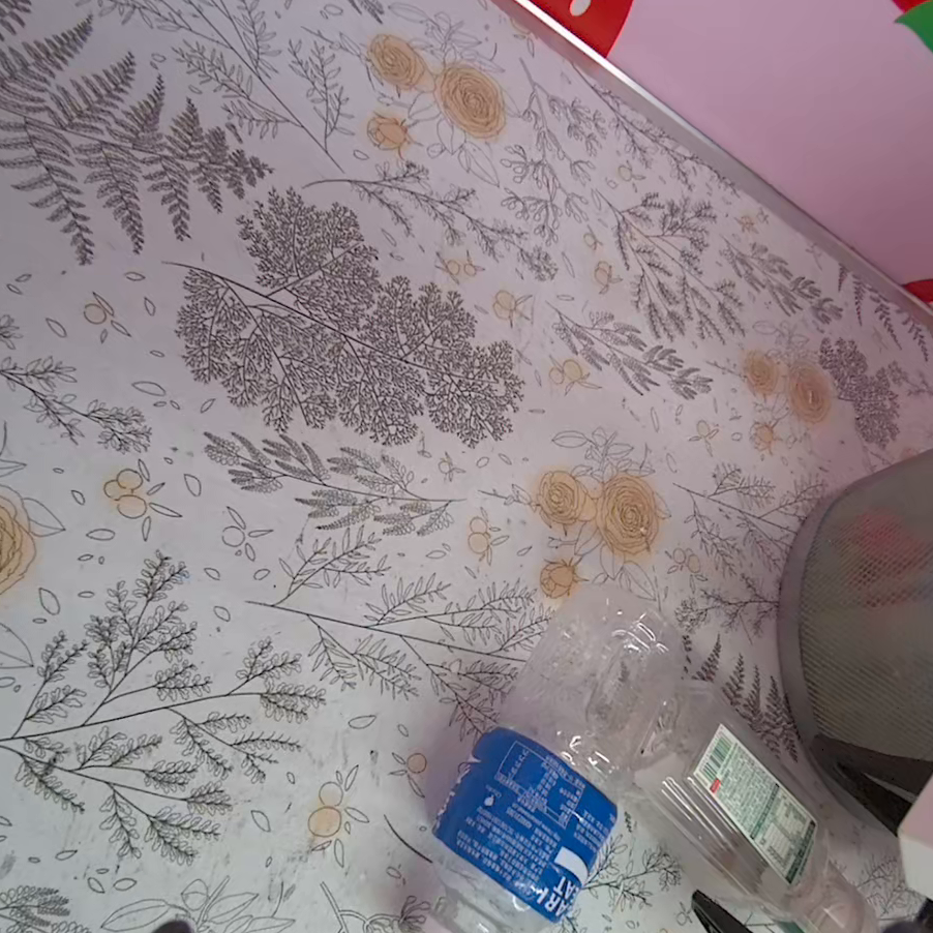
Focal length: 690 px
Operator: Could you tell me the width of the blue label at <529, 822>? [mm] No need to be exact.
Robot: 60 millimeters.
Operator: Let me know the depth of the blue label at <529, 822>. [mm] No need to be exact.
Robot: 254 millimeters.
